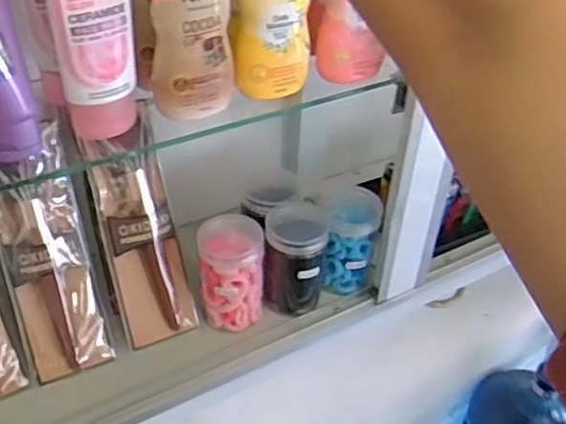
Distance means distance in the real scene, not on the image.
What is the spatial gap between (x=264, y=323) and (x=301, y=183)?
7.09 inches

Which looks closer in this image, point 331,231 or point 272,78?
point 272,78

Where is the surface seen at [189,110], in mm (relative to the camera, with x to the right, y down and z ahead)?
(-61, -67, 420)

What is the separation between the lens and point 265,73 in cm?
43.7

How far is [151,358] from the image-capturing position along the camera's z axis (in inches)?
21.83

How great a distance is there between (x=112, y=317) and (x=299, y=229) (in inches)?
6.81

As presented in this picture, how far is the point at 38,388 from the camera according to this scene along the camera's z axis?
507mm

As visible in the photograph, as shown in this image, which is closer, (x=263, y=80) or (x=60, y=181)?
(x=263, y=80)

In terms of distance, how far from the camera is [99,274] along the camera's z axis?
0.53m

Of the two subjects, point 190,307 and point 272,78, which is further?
point 190,307

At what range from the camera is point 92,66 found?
0.37 metres

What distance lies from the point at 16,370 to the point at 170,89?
0.26 meters

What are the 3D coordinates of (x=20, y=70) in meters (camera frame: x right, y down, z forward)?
(-0.148, -0.079, 0.362)

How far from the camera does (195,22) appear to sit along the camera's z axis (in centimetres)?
38.4

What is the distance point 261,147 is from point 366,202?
0.15 metres

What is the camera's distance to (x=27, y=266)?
0.49m

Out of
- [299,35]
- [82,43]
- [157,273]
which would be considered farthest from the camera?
[157,273]

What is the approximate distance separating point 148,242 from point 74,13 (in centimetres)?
22.2

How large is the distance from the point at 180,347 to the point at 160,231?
10.8 centimetres

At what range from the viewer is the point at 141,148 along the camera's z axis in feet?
1.71

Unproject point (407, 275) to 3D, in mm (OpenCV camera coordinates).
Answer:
(120, 62, 620)

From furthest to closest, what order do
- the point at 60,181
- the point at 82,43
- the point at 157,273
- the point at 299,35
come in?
1. the point at 157,273
2. the point at 60,181
3. the point at 299,35
4. the point at 82,43

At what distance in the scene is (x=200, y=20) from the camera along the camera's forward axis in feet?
1.26
